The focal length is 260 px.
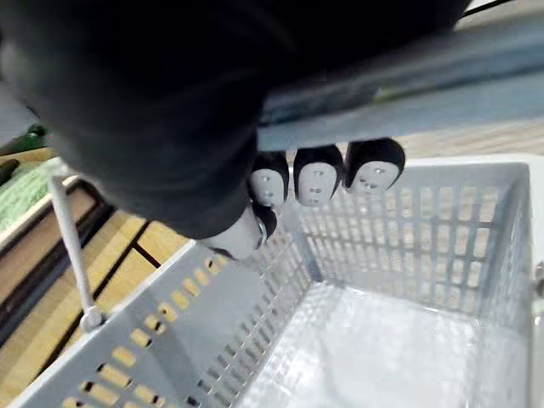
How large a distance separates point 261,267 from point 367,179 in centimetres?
22.9

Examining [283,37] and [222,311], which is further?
[222,311]

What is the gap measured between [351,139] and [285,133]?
17mm

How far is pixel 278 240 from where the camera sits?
32.5cm

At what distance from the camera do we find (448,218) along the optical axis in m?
0.23

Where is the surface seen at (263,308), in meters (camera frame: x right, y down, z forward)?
(-0.011, 0.128, 0.311)

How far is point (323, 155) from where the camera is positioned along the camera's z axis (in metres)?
0.09

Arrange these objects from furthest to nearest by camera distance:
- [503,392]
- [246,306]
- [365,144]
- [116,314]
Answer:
[246,306], [116,314], [503,392], [365,144]

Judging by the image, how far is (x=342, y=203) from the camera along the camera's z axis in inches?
11.02

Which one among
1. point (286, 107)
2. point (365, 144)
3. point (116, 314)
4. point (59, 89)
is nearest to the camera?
point (59, 89)

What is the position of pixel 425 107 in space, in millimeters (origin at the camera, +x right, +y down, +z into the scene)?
(30, -19, 51)

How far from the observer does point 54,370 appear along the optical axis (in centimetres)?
16.4

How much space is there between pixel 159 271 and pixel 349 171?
0.18 metres

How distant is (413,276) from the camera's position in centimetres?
28.8

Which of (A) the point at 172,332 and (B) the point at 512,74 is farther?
(A) the point at 172,332

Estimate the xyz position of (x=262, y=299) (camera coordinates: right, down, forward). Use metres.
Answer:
(-0.012, 0.116, 0.310)

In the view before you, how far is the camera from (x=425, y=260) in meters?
0.27

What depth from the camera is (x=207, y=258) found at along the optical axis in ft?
0.83

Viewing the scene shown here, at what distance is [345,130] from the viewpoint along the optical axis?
61mm

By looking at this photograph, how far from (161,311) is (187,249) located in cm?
5.6

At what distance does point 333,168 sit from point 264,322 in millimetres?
276

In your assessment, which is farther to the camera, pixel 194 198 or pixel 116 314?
pixel 116 314

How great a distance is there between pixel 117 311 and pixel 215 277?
0.09 metres
